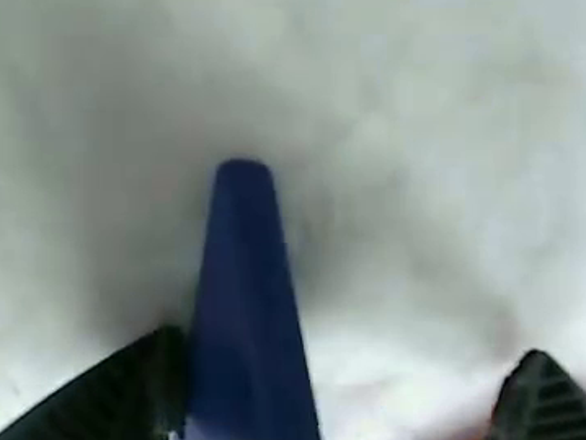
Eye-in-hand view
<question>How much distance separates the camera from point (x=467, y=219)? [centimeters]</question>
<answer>10.9 cm.</answer>
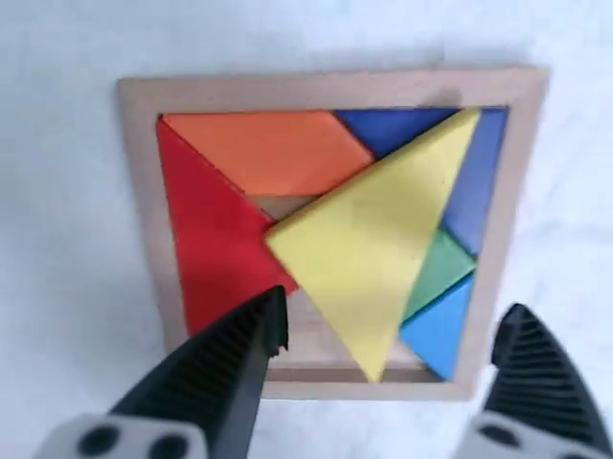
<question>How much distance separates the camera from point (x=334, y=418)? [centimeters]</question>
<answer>18.7 cm.</answer>
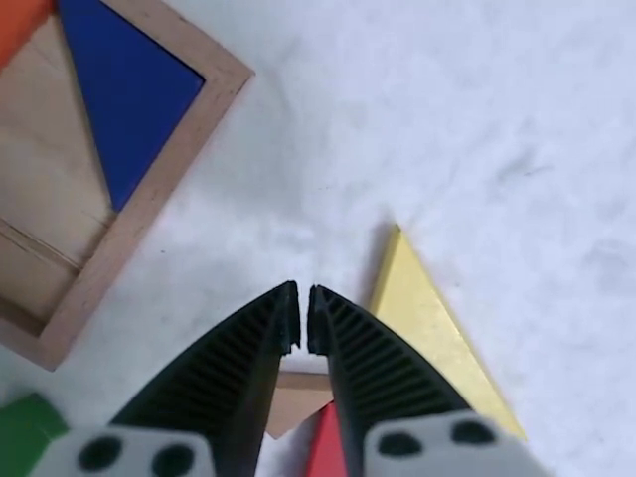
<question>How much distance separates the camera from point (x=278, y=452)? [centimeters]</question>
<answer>17.0 cm.</answer>
